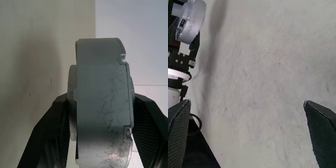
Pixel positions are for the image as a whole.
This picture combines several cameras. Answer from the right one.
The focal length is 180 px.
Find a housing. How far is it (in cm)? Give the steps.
Pixel: (190, 13)
Edges: (180, 15), (201, 25)
Size in pixels = sqrt((201 - 180)^2 + (25 - 15)^2) = 23 px
Real size: about 4.1 cm
Distance from the camera = focal length * real size / size in pixels = 180 * 4.1 / 23 = 32.1 cm
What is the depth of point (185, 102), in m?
0.102
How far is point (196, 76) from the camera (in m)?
0.420
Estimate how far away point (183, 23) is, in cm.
32.3
